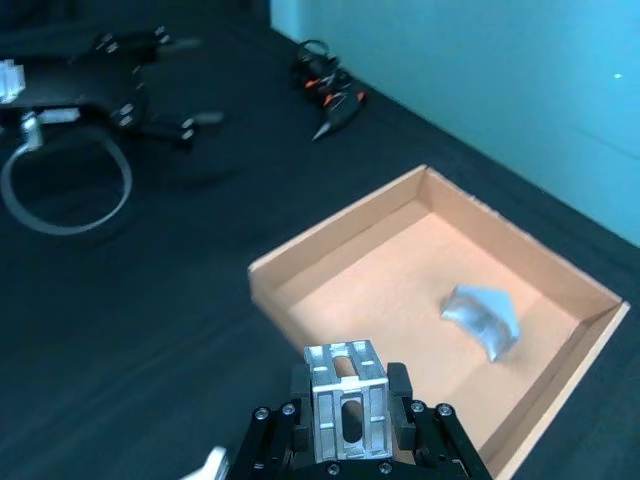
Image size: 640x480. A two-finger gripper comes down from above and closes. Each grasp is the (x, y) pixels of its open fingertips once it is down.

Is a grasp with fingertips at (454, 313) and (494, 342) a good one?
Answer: No

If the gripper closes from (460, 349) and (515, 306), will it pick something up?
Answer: Yes

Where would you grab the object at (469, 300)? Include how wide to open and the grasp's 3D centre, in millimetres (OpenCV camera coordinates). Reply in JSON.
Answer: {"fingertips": [[436, 294], [519, 359]], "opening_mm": 75, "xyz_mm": [120, 65, 302]}

